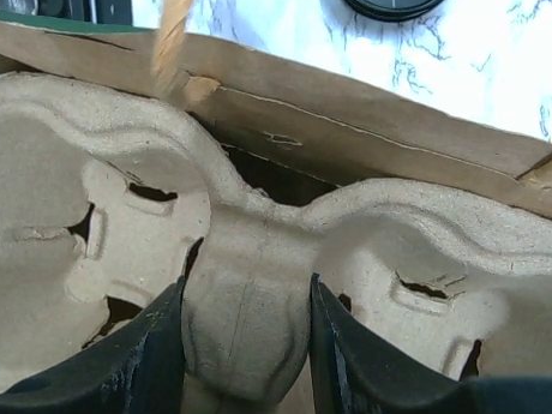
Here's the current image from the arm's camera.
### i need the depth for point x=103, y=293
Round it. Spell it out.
Seventeen centimetres.

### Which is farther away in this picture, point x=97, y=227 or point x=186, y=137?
Point x=97, y=227.

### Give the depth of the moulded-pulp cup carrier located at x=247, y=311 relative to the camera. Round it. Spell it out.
Twelve centimetres.

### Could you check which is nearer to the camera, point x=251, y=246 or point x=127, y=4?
Point x=251, y=246.

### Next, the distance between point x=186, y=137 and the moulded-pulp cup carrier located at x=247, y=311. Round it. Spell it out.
Five centimetres.

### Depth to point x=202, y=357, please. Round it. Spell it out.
Thirteen centimetres.

